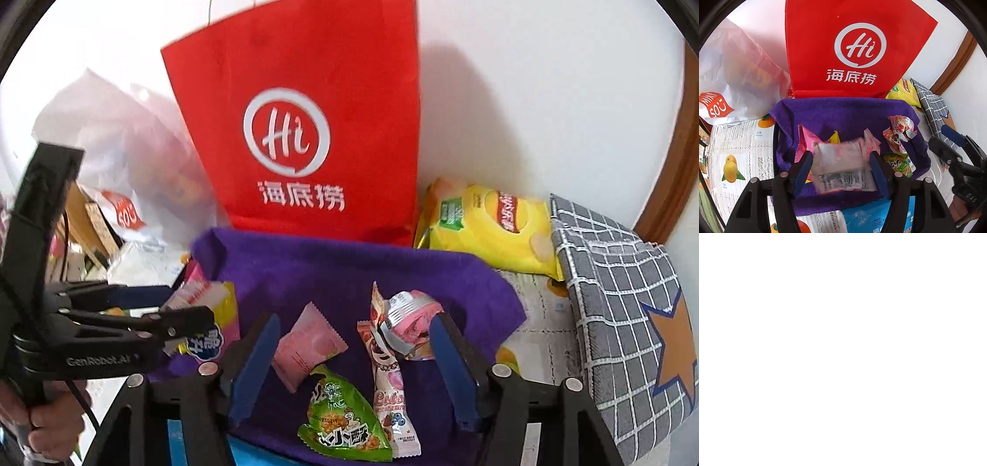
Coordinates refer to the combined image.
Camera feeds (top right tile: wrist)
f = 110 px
farther one between the purple cloth seen at (843, 114) and point (899, 63): the purple cloth seen at (843, 114)
farther one between point (861, 36) and point (791, 125): point (791, 125)
farther one between point (882, 104) and point (876, 72): point (882, 104)
farther one between point (900, 168) and point (795, 143): point (795, 143)
real distance the purple cloth seen at (843, 114) to point (795, 143): 0.12 m
dist point (899, 63) to point (882, 104): 0.12 m
